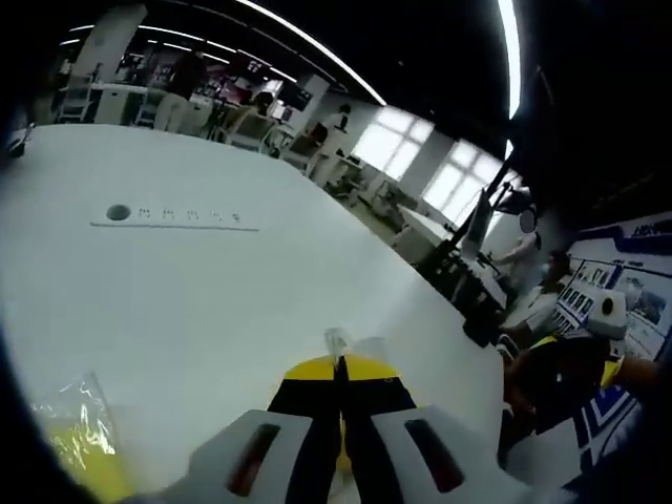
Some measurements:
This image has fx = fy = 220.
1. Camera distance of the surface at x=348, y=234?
Maybe 59.4 cm.
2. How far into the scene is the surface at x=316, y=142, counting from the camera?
It's roughly 247.0 cm from the lens.
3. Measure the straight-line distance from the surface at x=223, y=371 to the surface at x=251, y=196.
Roughly 40.2 cm.
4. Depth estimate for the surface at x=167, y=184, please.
The depth is 31.5 cm.
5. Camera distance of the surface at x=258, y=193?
Approximately 50.4 cm.
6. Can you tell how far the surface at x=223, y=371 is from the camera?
That's 15.3 cm.
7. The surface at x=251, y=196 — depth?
Roughly 46.8 cm.
